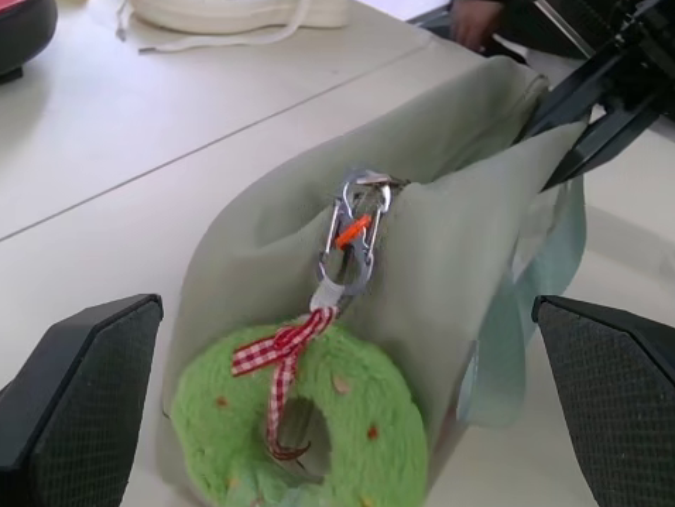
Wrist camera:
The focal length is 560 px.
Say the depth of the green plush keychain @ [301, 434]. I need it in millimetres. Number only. 144
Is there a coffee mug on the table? No, there's no mug in view.
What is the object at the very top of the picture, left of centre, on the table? A cream-coloured shoe with laces
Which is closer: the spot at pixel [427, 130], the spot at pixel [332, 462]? spot at pixel [332, 462]
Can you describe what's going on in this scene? A pale grey-green fabric bag lies on a white table, with a fuzzy green ring-shaped plush hanging from it by metal clips and a red checked ribbon. A cream shoe sits behind it, and black gripper fingers show at the left and right edges. At the upper right, black mechanical parts reach the bag's opening, and part of a person's hand is visible in the background.
